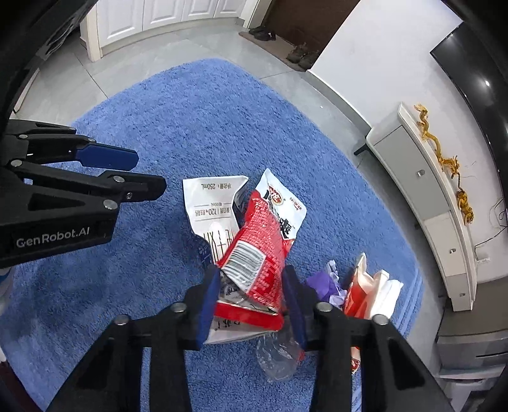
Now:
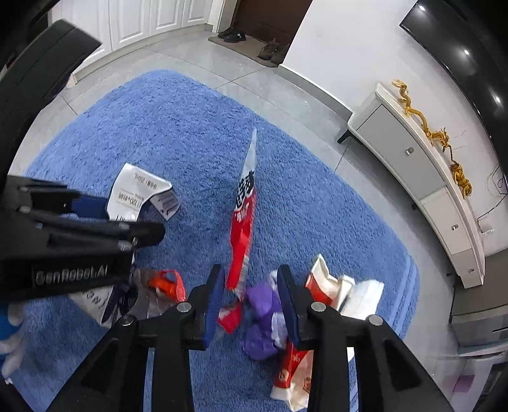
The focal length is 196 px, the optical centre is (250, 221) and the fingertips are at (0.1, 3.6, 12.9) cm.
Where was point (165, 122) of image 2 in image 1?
[235, 113]
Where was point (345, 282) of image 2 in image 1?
[383, 276]
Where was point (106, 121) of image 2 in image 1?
[169, 98]
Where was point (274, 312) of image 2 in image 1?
[331, 294]
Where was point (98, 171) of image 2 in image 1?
[164, 148]
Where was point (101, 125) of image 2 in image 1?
[162, 100]
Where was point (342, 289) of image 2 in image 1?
[380, 282]
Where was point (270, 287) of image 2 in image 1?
[327, 274]
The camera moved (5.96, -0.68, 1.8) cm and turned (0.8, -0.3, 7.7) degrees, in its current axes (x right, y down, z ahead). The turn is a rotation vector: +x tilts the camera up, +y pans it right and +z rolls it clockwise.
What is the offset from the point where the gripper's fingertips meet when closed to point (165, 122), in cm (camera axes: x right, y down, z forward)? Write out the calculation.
Same point in image 1: (235, 113)
Lens distortion: too large to triangulate
Depth ≈ 17.6 cm
Right of the camera ≈ -9.1 cm
Down from the camera ≈ -10.6 cm
From the fingertips = (right, down, depth) − fingertips = (-9.1, -10.6, 17.6) − (0.1, 3.6, 12.9) = (-9.2, -14.2, 4.7) cm
If I closed now, would that point be between the fingertips? no
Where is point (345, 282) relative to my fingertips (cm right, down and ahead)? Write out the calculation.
Same point in image 1: (383, 276)
Lens distortion: too large to triangulate
Depth ≈ 12.5 cm
Right of the camera ≈ 6.8 cm
Down from the camera ≈ 4.5 cm
From the fingertips = (right, down, depth) − fingertips = (6.8, 4.5, 12.5) − (0.1, 3.6, 12.9) = (6.7, 0.9, -0.4) cm
If I closed now, would that point be between the fingertips? no
